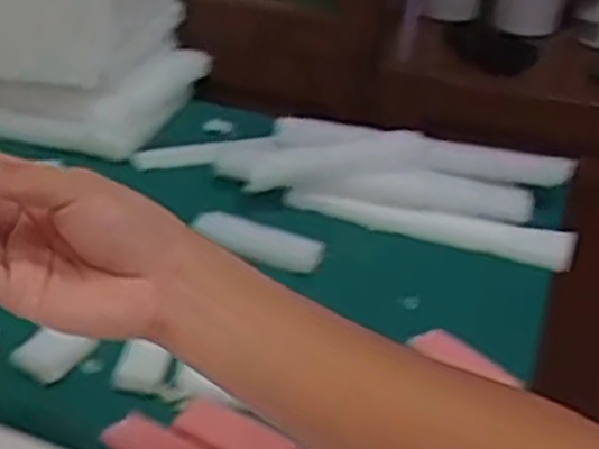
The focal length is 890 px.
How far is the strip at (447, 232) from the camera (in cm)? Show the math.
Endpoints: (285, 204), (574, 251)
Physical size: about 25.6 cm
Size in the image = sqrt((574 - 285)^2 + (251 - 204)^2) = 293 px
Distance from the camera = focal length * physical size / size in the image = 890 * 25.6 / 293 = 77.8 cm
